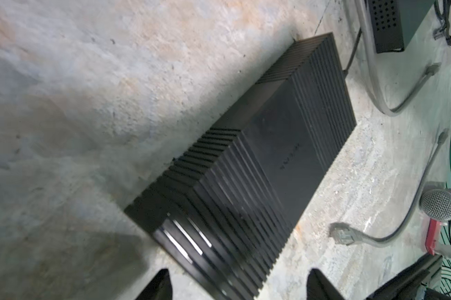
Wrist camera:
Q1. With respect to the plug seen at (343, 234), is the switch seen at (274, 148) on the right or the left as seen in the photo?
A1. left

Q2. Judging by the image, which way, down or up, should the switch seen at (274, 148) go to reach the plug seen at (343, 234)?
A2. down

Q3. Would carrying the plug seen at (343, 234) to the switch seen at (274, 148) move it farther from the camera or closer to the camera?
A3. closer

